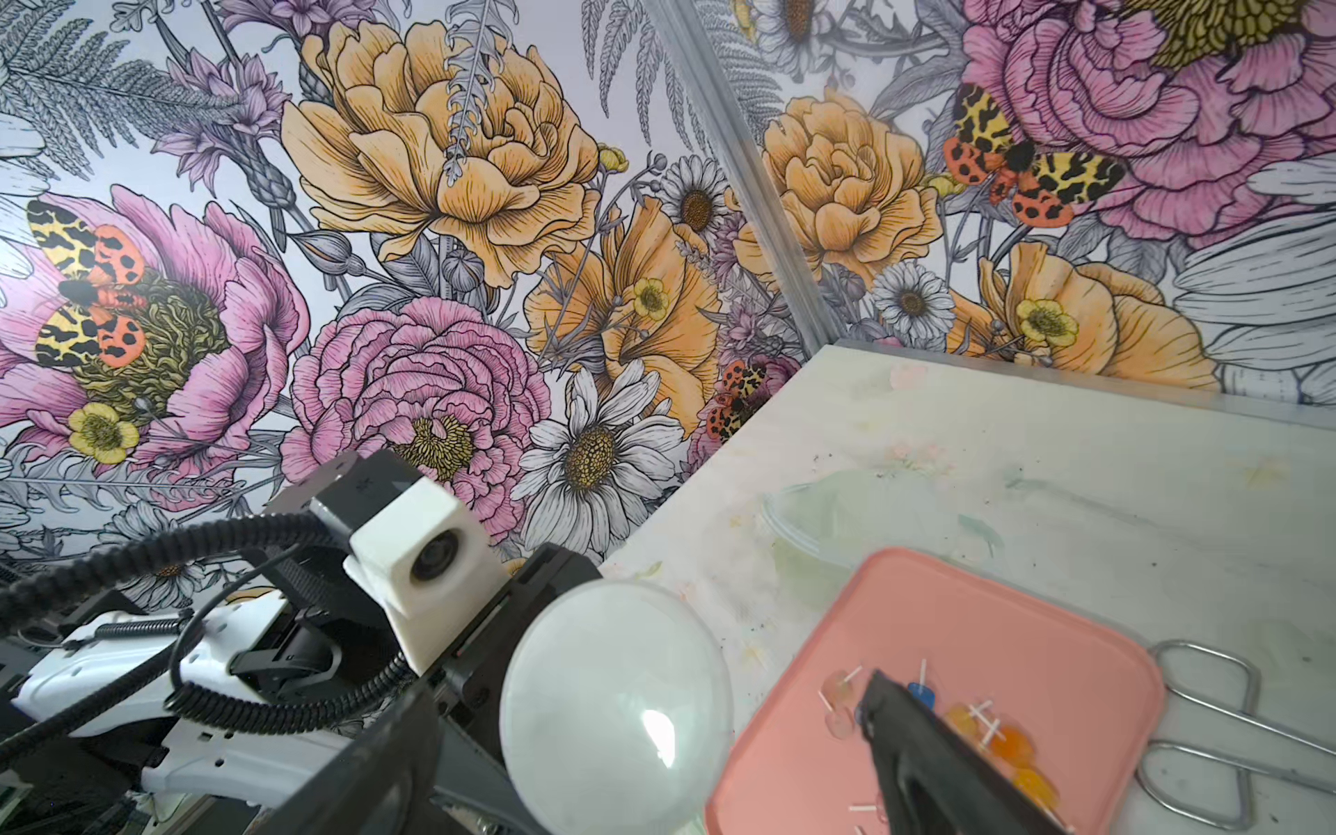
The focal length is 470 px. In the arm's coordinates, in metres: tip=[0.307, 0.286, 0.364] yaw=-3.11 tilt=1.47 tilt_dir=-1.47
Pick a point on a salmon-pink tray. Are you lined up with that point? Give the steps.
Salmon-pink tray: pixel (1069, 680)
Where the gripper would land, going straight down: (681, 723)
Offset right in the image ≈ 0.124 m
Offset up in the image ≈ 0.143 m
Image right, in the arm's axes = (cos(yaw), sin(yaw)) = (cos(-3.11), sin(-3.11)) = (-1.000, -0.032)
Image up, in the arm's axes = (-sin(yaw), cos(yaw)) = (0.032, -1.000)
Move = offset right × image right + offset up × image up = 0.124 × (-1.000, -0.032) + 0.143 × (0.032, -1.000) = (-0.119, -0.147) m
New position = tip + move = (0.307, 0.286) + (-0.119, -0.147) = (0.188, 0.139) m
Length of the move = √((-0.119)² + (-0.147)²) = 0.189 m
Lined up (within 0.02 m)? 0.189 ≥ 0.02, so no
